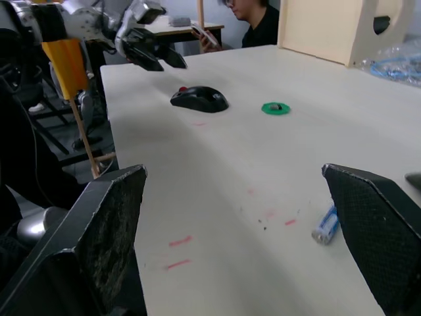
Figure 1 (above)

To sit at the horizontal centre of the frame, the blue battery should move left.
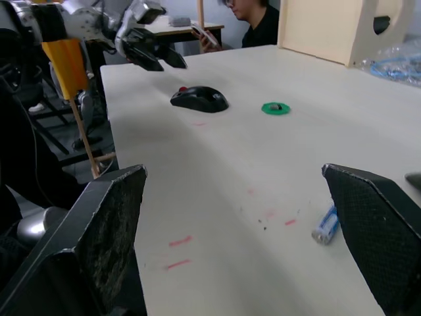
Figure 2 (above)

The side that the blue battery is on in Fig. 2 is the right.
